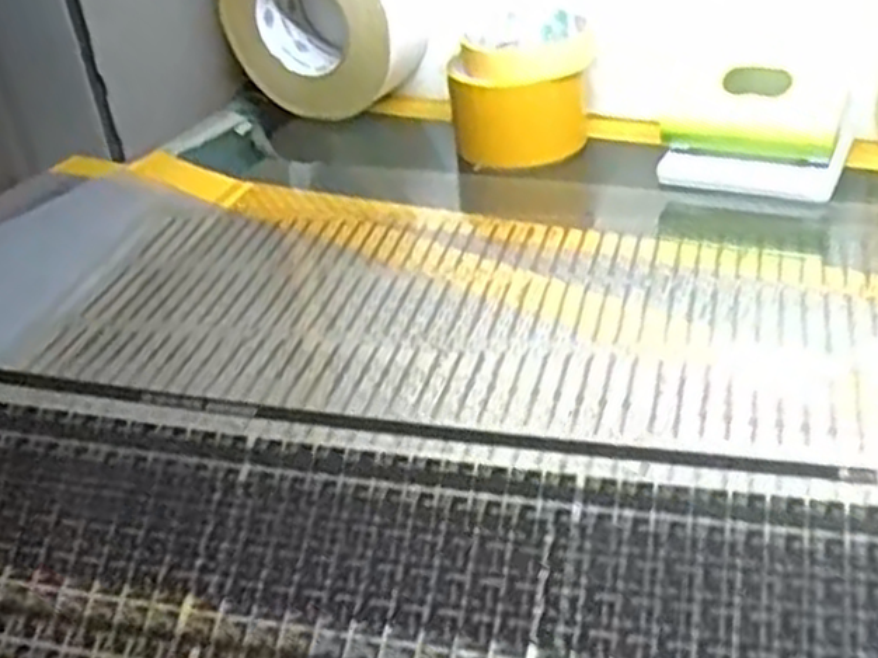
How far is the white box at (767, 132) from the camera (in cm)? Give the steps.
Opposite edges: (660, 122), (855, 122)
Physical size ≈ 11.2 cm
Size in the image = 855 − 660 = 195 px
Focal length ≈ 1050 px
Distance = focal length × physical size / size in the image = 1050 × 11.2 / 195 = 60.3 cm
